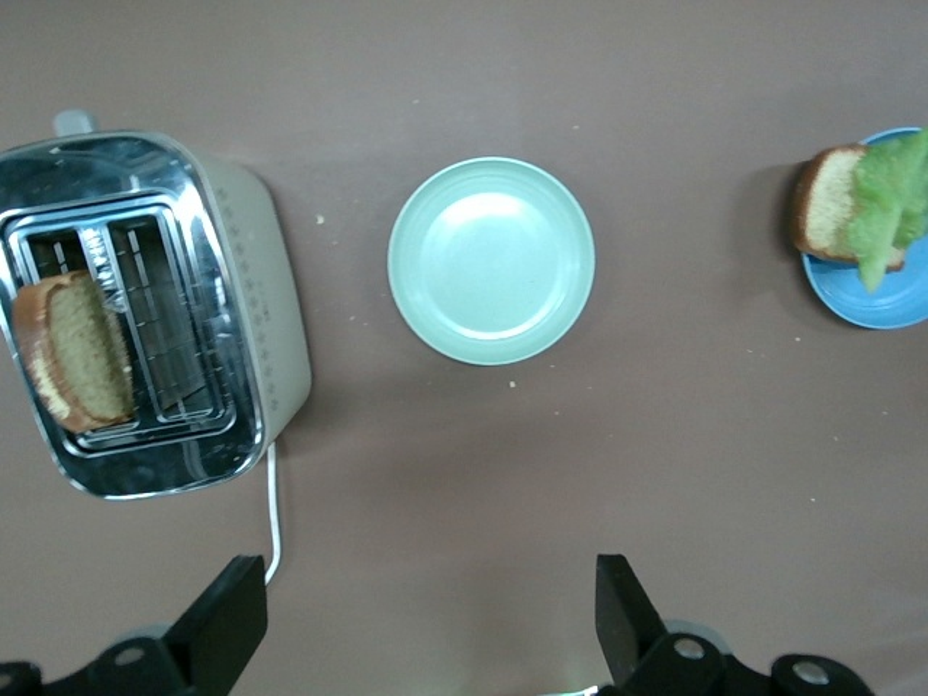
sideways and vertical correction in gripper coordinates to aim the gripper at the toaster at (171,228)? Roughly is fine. Left: 19 centimetres, then up: 13 centimetres
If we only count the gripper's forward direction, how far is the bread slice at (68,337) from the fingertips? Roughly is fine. ~20 centimetres
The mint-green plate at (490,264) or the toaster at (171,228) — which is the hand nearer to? The toaster
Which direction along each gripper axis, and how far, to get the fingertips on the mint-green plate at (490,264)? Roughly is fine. Right: 3 centimetres, then up: 12 centimetres, then forward: 41 centimetres
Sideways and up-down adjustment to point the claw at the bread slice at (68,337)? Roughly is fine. Left: 25 centimetres, then up: 6 centimetres
